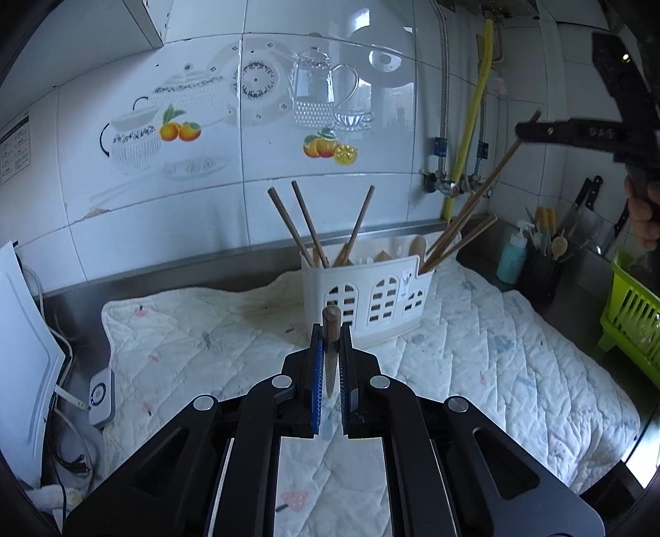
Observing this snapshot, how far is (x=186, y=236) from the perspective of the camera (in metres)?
0.36

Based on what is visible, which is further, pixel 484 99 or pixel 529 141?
pixel 484 99

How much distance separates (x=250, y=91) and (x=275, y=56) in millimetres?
71

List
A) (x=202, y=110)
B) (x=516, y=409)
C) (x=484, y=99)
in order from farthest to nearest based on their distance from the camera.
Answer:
1. (x=484, y=99)
2. (x=202, y=110)
3. (x=516, y=409)

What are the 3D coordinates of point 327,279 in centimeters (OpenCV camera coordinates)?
(-0.6, 1.5, 29.4)

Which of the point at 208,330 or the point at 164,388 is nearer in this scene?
the point at 164,388

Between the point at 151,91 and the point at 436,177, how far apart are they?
1.780 feet

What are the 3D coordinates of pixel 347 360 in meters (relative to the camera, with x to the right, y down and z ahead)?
(0.005, 0.036, 0.092)

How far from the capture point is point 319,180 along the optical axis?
413 millimetres

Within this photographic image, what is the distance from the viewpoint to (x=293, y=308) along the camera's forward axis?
0.44 metres

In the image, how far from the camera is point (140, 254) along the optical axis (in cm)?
33.0

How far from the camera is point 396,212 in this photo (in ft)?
1.68

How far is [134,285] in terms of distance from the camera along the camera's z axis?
12.84 inches

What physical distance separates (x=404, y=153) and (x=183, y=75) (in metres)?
0.42

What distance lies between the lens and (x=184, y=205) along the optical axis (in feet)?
1.10

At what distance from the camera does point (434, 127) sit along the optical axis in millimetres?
451

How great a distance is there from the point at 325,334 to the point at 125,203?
0.38 metres

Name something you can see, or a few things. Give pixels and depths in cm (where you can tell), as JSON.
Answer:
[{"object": "white utensil holder", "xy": [367, 298], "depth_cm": 32.4}, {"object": "quilted mat", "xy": [495, 364], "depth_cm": 31.4}, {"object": "brown chopstick", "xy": [331, 331], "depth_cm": 11.9}, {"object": "small notice", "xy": [15, 151]}]
